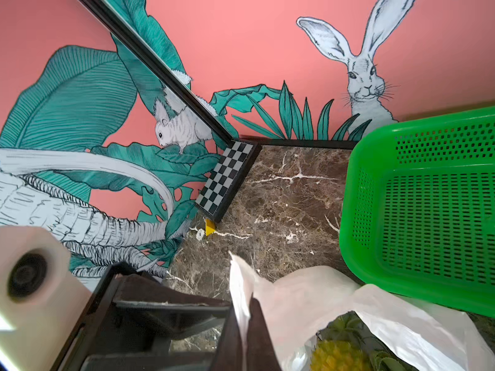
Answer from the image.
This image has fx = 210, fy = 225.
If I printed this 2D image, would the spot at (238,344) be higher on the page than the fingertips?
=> No.
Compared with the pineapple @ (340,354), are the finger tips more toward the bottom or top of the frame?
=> Top.
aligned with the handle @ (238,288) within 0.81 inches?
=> Yes.
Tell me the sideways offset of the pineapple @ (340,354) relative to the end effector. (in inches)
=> right 5.4
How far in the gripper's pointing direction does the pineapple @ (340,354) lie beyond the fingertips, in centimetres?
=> 10.5
